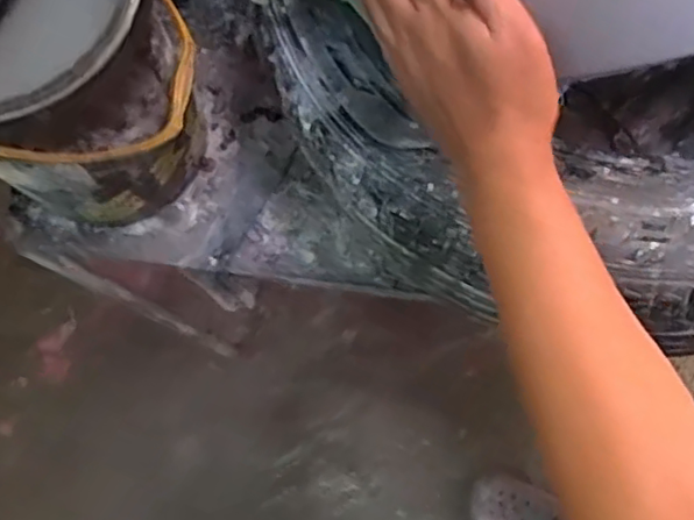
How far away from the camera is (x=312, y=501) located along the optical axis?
1332 millimetres

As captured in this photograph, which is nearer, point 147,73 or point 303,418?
point 147,73

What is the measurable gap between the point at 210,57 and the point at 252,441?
31.26 inches

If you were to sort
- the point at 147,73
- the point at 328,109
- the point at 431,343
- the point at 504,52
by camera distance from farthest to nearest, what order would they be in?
the point at 431,343 > the point at 147,73 > the point at 328,109 > the point at 504,52

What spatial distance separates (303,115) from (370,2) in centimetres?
14.5

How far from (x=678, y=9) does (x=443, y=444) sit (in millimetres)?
1044

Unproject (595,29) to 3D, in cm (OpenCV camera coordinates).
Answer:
(15.4, -14.2, 41.8)

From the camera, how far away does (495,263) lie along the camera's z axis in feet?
1.235

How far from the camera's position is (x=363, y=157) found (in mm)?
502

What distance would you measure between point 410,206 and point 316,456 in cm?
97.4

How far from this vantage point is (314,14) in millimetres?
540

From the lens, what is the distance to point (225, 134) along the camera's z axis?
0.798 meters

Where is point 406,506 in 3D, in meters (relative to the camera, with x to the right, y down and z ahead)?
(0.116, 0.471, 1.286)

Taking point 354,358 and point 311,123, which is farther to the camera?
point 354,358

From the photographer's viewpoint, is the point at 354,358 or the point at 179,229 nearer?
the point at 179,229

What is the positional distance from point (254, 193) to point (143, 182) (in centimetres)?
10.7

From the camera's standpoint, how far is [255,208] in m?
0.760

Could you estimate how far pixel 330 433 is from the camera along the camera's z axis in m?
1.369

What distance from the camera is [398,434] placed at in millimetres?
1337

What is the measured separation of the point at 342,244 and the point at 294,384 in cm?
72.9

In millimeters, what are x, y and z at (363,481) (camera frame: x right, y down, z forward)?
(36, 431, 1329)

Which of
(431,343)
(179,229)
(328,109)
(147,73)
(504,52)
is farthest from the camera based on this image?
(431,343)

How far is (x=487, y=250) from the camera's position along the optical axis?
0.379 meters
